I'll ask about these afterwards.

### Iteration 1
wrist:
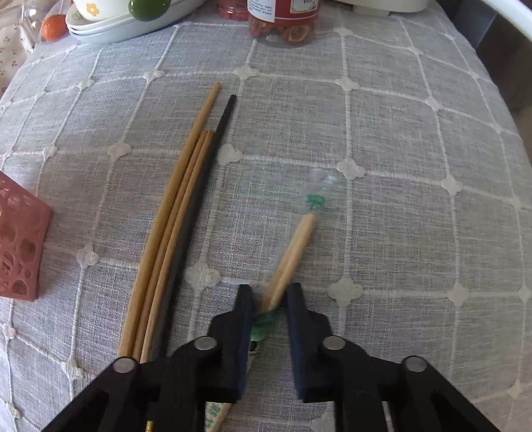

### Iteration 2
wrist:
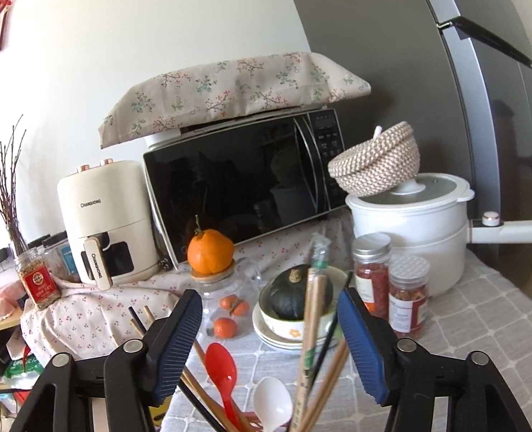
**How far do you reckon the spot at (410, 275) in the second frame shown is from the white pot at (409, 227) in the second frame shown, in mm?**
88 mm

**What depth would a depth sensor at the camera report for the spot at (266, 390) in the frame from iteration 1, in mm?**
106 mm

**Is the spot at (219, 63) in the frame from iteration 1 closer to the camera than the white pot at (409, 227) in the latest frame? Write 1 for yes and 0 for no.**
1

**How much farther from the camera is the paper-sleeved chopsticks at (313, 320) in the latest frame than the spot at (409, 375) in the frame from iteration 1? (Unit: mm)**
96 mm

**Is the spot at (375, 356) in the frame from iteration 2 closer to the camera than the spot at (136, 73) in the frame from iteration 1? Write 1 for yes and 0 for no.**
1

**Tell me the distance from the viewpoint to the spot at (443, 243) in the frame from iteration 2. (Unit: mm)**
337 mm

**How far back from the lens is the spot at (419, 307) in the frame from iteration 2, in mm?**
286 mm

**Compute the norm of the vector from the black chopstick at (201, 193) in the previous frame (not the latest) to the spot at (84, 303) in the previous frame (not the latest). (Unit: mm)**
97 mm

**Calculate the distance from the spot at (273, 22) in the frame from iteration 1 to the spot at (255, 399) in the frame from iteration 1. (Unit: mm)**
244 mm

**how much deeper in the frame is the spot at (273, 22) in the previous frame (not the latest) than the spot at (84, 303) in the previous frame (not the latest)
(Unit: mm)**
39 mm

